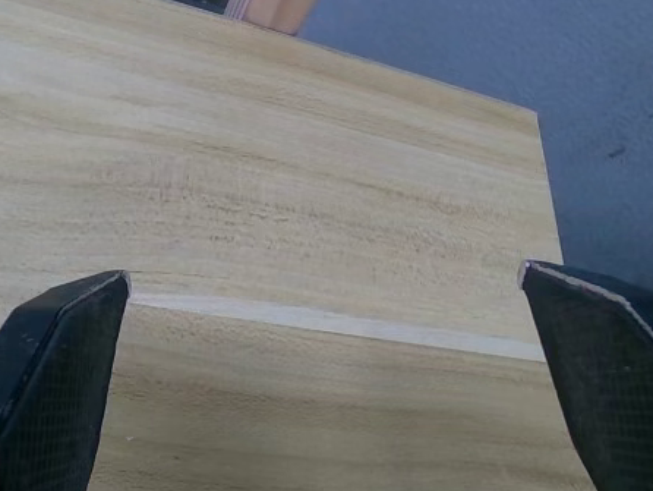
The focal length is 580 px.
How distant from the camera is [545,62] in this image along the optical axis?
1.871 ft

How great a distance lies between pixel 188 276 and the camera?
14.4 cm

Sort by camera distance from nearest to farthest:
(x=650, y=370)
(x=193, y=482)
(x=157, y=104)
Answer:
(x=650, y=370)
(x=193, y=482)
(x=157, y=104)

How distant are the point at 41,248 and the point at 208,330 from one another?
0.04 metres

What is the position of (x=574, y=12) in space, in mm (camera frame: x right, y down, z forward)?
(223, -210, 524)

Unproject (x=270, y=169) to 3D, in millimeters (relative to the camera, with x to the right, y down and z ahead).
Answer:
(-17, -23, 170)

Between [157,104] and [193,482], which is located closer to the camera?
[193,482]

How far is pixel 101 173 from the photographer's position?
149 mm

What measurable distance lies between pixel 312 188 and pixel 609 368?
106mm

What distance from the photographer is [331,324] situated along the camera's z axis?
15.4cm

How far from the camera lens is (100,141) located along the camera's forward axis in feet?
0.50

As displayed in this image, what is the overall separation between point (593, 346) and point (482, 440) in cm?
7.6

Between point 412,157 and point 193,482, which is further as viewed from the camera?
point 412,157

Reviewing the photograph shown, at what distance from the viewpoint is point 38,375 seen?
6.5 cm

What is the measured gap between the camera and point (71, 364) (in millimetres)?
73

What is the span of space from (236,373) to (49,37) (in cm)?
11.5

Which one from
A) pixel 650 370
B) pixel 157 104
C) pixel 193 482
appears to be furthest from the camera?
pixel 157 104

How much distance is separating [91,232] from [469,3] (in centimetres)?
54.8

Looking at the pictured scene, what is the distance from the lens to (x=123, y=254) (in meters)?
0.14

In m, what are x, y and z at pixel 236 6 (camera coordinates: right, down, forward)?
(-0.037, -0.099, 0.230)

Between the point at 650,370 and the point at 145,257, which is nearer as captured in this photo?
the point at 650,370

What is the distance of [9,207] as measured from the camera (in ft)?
0.45

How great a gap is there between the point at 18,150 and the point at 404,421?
0.12m
